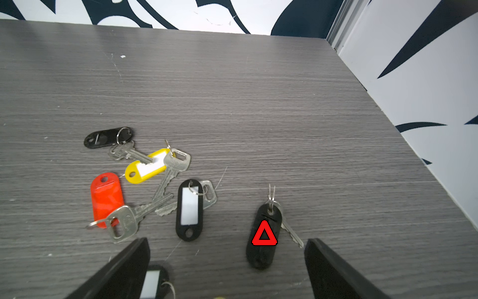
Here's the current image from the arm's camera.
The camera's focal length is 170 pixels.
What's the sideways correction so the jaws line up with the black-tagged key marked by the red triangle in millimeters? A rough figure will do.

right 25

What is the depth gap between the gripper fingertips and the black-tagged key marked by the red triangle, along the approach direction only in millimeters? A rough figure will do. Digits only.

34

